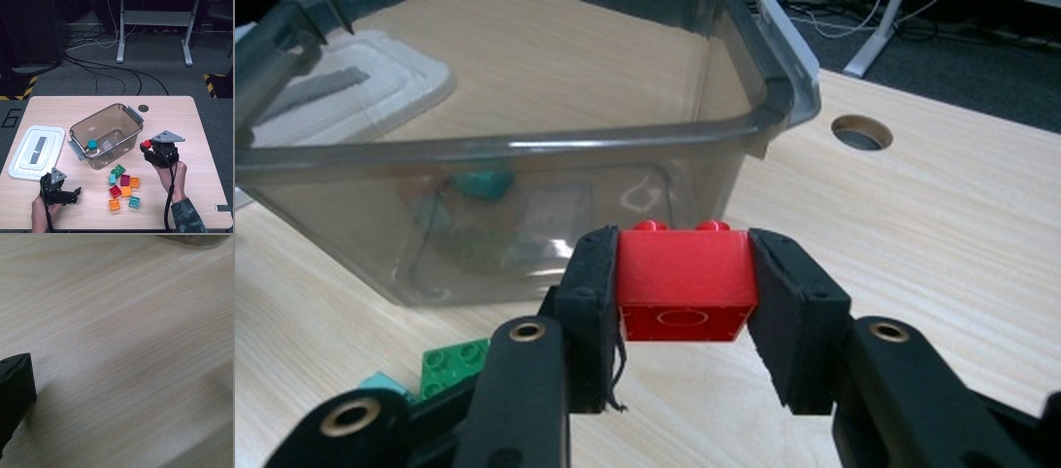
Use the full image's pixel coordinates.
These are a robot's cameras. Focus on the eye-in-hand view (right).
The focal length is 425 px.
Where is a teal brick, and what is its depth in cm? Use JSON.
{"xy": [481, 186], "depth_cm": 16.5}
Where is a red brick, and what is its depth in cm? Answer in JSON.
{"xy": [684, 283], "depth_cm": 9.5}
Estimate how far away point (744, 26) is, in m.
0.205
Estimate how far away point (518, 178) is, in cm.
16.2
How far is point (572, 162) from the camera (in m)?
0.147
